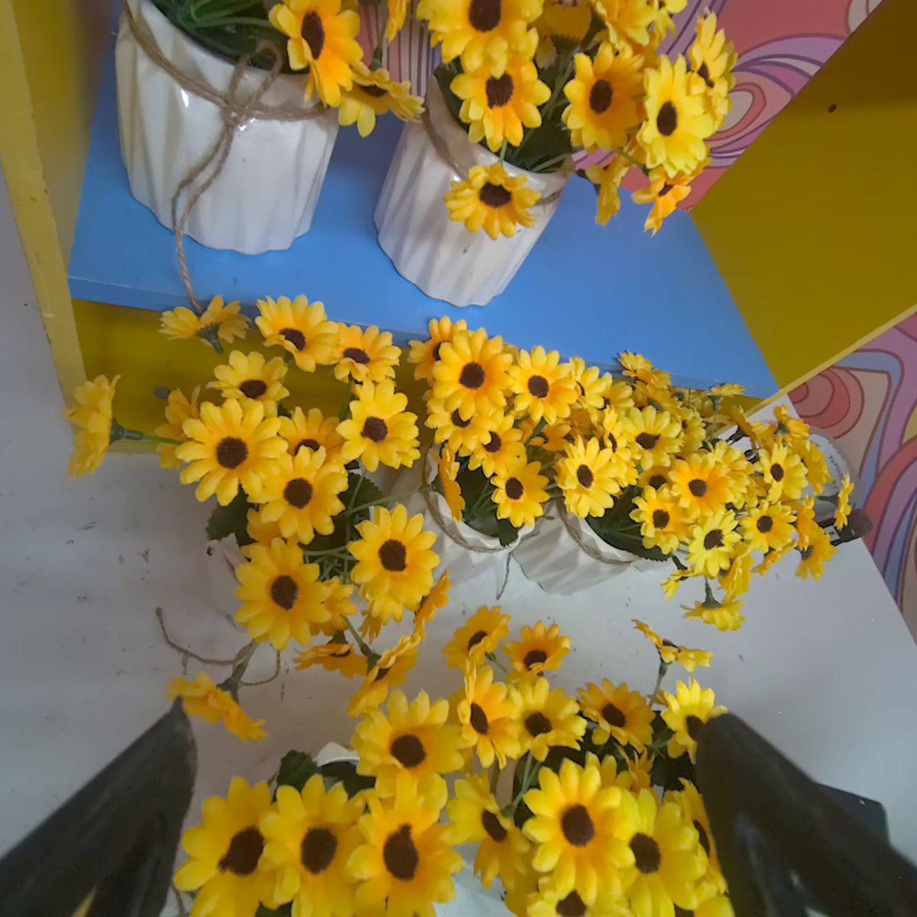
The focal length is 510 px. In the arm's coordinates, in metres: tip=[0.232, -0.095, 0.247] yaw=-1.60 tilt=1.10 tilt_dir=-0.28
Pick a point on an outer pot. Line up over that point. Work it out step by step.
Outer pot: pixel (254, 212)
Going straight down, the gripper lands at: (321, 767)
Gap right in the image ≈ -0.063 m
Gap up in the image ≈ 0.200 m
Image right, in the arm's axes = (cos(yaw), sin(yaw)) = (cos(-1.60), sin(-1.60)) = (-0.029, -1.000)
Image up, in the arm's axes = (-sin(yaw), cos(yaw)) = (1.000, -0.029)
Move = gap right * image right + gap up * image up = -0.063 * (-0.029, -1.000) + 0.200 * (1.000, -0.029) = (0.202, 0.057) m
New position = tip + move = (0.232, -0.095) + (0.202, 0.057) = (0.434, -0.038) m
Length of the move = sqrt(0.202^2 + 0.057^2) = 0.210 m
Already lined up (within 0.02 m)? 0.210 >= 0.02, so no
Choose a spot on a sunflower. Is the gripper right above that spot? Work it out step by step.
Sunflower: pixel (488, 202)
Going straight down, the gripper lands at: (321, 767)
Gap right in the image ≈ 0.021 m
Gap up in the image ≈ 0.175 m
Image right, in the arm's axes = (cos(yaw), sin(yaw)) = (cos(-1.60), sin(-1.60)) = (-0.029, -1.000)
Image up, in the arm's axes = (-sin(yaw), cos(yaw)) = (1.000, -0.029)
Move = gap right * image right + gap up * image up = 0.021 * (-0.029, -1.000) + 0.175 * (1.000, -0.029) = (0.174, -0.026) m
New position = tip + move = (0.232, -0.095) + (0.174, -0.026) = (0.406, -0.121) m
Length of the move = sqrt(0.174^2 + (-0.026)^2) = 0.176 m
Lined up (within 0.02 m)? 0.176 >= 0.02, so no
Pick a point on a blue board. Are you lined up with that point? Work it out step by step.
Blue board: pixel (610, 288)
Going straight down, the gripper lands at: (321, 767)
Gap right in the image ≈ 0.178 m
Gap up in the image ≈ 0.291 m
Image right, in the arm's axes = (cos(yaw), sin(yaw)) = (cos(-1.60), sin(-1.60)) = (-0.029, -1.000)
Image up, in the arm's axes = (-sin(yaw), cos(yaw)) = (1.000, -0.029)
Move = gap right * image right + gap up * image up = 0.178 * (-0.029, -1.000) + 0.291 * (1.000, -0.029) = (0.286, -0.186) m
New position = tip + move = (0.232, -0.095) + (0.286, -0.186) = (0.518, -0.281) m
Length of the move = sqrt(0.286^2 + (-0.186)^2) = 0.341 m
Lined up (within 0.02 m)? 0.341 >= 0.02, so no
